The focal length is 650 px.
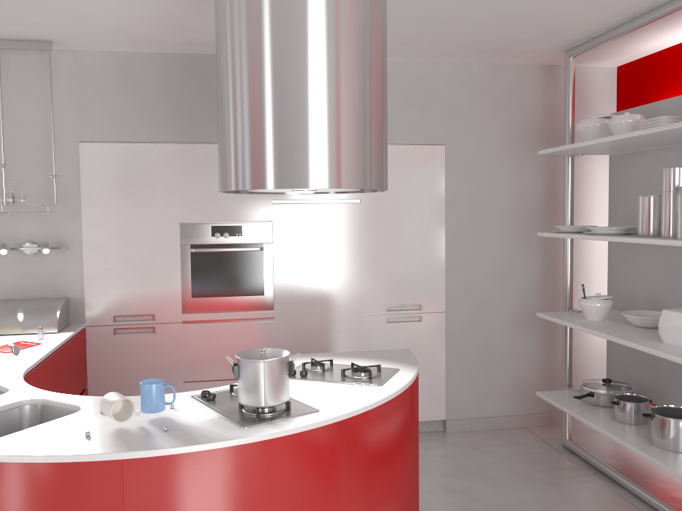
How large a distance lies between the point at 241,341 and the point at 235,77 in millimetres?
2423

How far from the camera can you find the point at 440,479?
3812 mm

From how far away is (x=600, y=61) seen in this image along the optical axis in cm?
448

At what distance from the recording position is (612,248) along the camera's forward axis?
4264 millimetres

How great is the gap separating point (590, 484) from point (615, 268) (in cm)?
138

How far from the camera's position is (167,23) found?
11.5ft

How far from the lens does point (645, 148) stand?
12.2ft

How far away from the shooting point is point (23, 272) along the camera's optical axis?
407cm

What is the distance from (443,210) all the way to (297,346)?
1.37 m

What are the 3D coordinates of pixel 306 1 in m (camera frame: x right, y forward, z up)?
(-0.11, 2.14, 0.84)

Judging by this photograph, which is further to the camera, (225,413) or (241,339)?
(241,339)

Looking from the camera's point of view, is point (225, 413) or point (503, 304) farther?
point (503, 304)

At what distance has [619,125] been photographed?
3459 mm

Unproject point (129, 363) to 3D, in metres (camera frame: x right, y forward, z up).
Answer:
(-1.37, 4.21, -0.70)

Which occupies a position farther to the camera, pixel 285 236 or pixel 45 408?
pixel 285 236

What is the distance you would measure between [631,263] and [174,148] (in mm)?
2995

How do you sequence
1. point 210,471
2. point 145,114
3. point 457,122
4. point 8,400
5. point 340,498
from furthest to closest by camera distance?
point 457,122 > point 145,114 > point 8,400 > point 340,498 > point 210,471

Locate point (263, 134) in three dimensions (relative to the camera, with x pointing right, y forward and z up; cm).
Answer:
(-26, 219, 41)

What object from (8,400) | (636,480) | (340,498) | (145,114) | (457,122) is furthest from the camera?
(457,122)

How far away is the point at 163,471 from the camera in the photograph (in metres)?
1.92

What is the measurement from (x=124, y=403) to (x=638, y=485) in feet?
9.26

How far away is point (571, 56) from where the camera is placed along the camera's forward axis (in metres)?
4.09

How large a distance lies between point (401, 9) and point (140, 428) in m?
2.37
